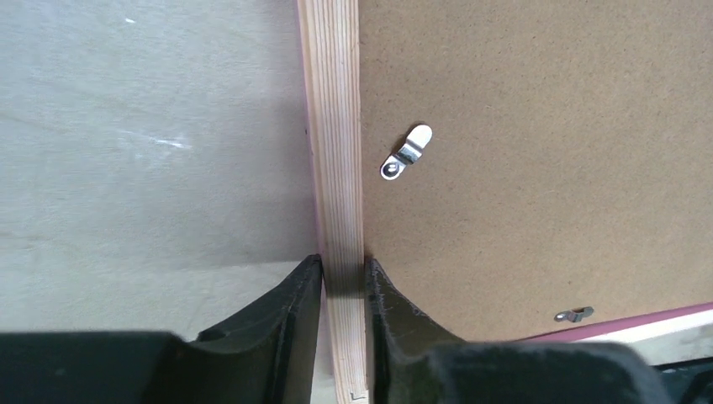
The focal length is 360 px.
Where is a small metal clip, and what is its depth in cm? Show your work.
Pixel: (404, 157)
Edge pixels: (385, 178), (429, 127)
Apparent span = √((429 - 385)² + (178 - 127)²) = 67 px
Physical span ≈ 2.5 cm
Depth = focal length · physical span / apparent span = 360 · 2.5 / 67 = 13.4 cm
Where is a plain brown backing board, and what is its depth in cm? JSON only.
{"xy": [543, 219], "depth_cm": 16.8}
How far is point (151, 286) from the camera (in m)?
0.14
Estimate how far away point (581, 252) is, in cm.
18.7
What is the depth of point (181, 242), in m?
0.14
